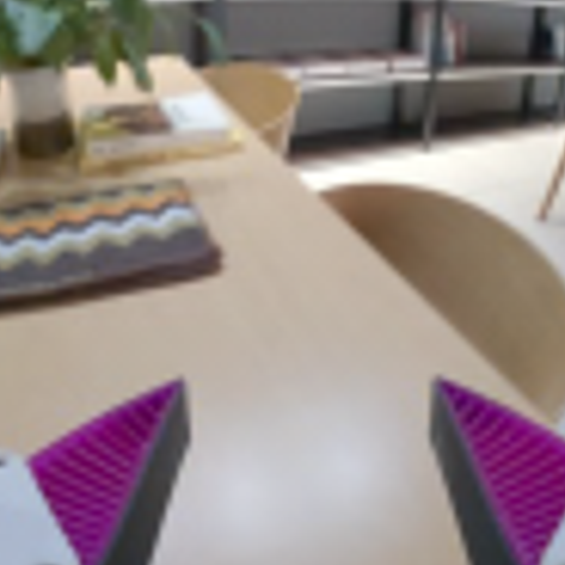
(1) What's farther from the viewpoint: pixel x=107, y=340 or pixel x=334, y=156?
Solution: pixel x=334, y=156
(2) What's farther from the viewpoint: pixel x=402, y=107 or pixel x=187, y=181?
Solution: pixel x=402, y=107
(3) Camera-to-pixel x=488, y=193 range?
Solution: 228 centimetres
(4) Quick check: how far is pixel x=334, y=156 from pixel x=107, y=340?
Solution: 226 centimetres
(5) Camera-to-pixel x=346, y=15 range?
Solution: 240 centimetres
